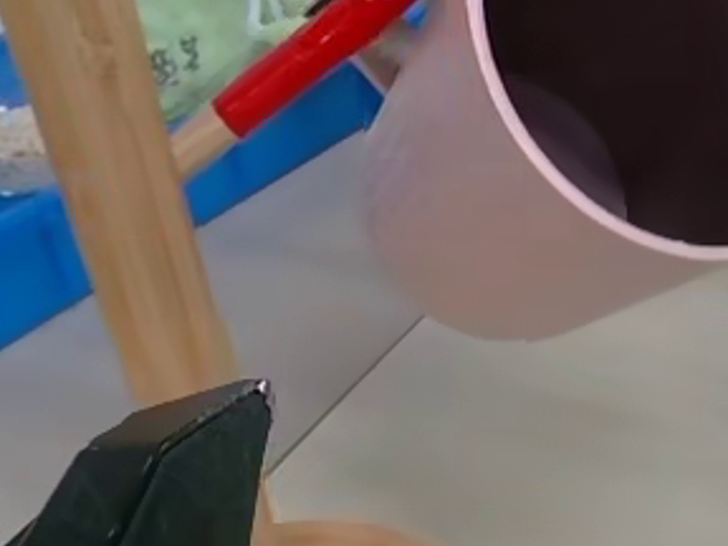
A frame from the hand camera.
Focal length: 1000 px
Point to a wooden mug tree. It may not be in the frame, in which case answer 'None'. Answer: (x=72, y=185)
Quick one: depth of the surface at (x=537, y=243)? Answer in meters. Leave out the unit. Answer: 0.181
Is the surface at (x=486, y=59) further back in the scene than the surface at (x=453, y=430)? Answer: no
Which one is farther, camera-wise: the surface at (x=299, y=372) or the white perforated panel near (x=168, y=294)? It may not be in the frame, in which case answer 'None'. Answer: None
